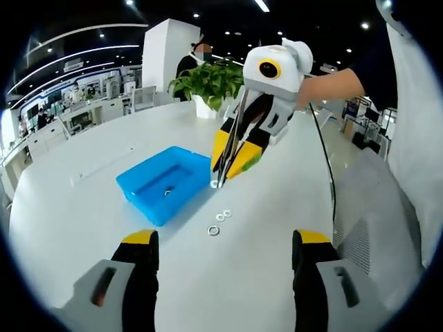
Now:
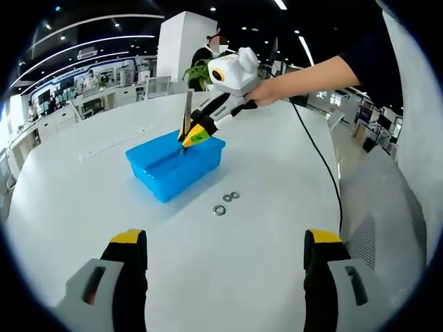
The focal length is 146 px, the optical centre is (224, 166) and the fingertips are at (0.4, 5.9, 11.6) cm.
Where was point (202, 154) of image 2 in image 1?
[191, 174]
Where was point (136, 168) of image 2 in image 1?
[128, 193]
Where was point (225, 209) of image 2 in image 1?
[219, 229]
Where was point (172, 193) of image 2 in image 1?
[166, 216]
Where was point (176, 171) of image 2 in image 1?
[169, 195]
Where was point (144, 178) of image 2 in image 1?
[137, 203]
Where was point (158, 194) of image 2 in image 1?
[153, 219]
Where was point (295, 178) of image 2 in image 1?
[287, 189]
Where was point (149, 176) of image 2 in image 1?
[142, 201]
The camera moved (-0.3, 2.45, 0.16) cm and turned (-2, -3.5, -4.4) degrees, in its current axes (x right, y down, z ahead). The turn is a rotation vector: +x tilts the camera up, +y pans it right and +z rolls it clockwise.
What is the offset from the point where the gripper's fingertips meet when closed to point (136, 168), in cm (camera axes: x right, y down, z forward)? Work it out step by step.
Same point in image 1: (128, 193)
Lens distortion: too large to triangulate
Depth by eye ≈ 20.7 cm
Right of the camera ≈ -14.2 cm
Down from the camera ≈ 0.3 cm
Offset = (right, down, depth) - fingertips = (-14.2, 0.3, 20.7) - (0.4, 5.9, 11.6) = (-14.6, -5.6, 9.1) cm
Would the fingertips close on that exact spot? no
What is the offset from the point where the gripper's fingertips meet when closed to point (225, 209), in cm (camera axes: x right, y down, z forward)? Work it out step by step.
Same point in image 1: (219, 229)
Lens distortion: too large to triangulate
Depth by eye ≈ 22.0 cm
Right of the camera ≈ 0.1 cm
Down from the camera ≈ 6.7 cm
Offset = (right, down, depth) - fingertips = (0.1, 6.7, 22.0) - (0.4, 5.9, 11.6) = (-0.3, 0.8, 10.4) cm
Would the fingertips close on that exact spot? no
